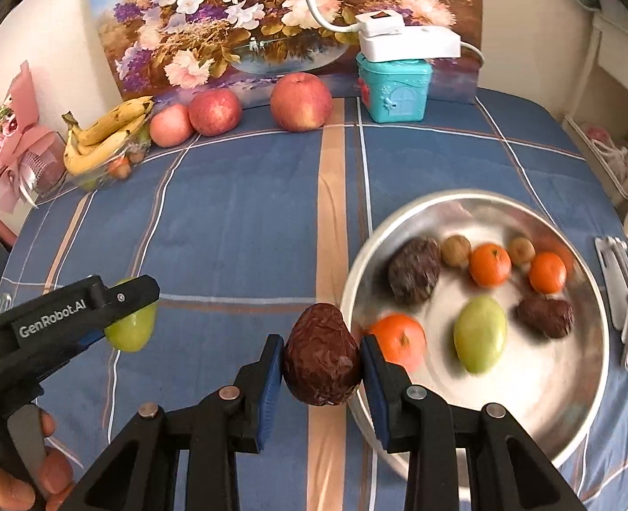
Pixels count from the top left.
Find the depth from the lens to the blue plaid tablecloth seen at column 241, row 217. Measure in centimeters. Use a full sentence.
The depth at the blue plaid tablecloth seen at column 241, row 217 is 25.3 centimetres.
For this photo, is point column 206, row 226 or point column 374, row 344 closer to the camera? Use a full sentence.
Between point column 206, row 226 and point column 374, row 344, the one closer to the camera is point column 374, row 344.
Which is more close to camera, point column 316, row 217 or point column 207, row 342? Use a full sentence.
Of point column 207, row 342 and point column 316, row 217, the one nearer the lens is point column 207, row 342.
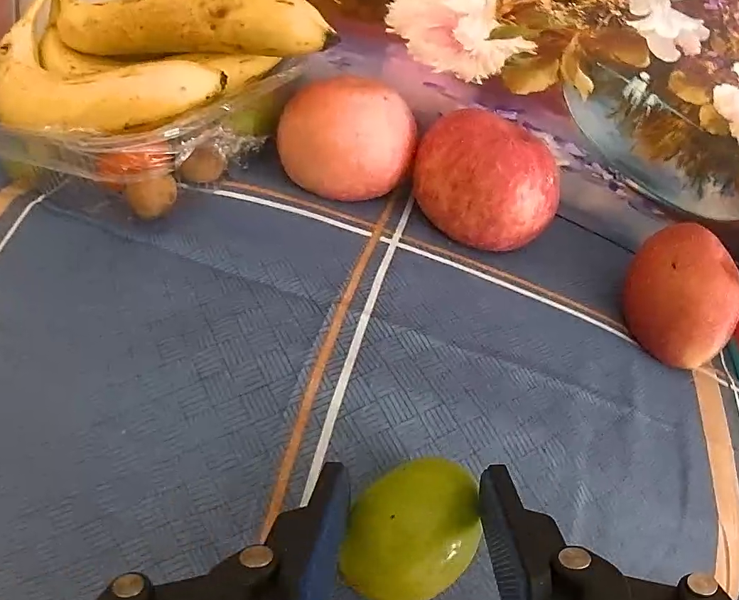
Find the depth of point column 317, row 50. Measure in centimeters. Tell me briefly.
The depth at point column 317, row 50 is 17.6 centimetres.
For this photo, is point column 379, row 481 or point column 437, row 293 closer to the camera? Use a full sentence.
Between point column 379, row 481 and point column 437, row 293, the one closer to the camera is point column 379, row 481.
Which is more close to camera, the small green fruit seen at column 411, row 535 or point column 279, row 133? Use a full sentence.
Of point column 279, row 133 and the small green fruit seen at column 411, row 535, the one nearer the lens is the small green fruit seen at column 411, row 535.
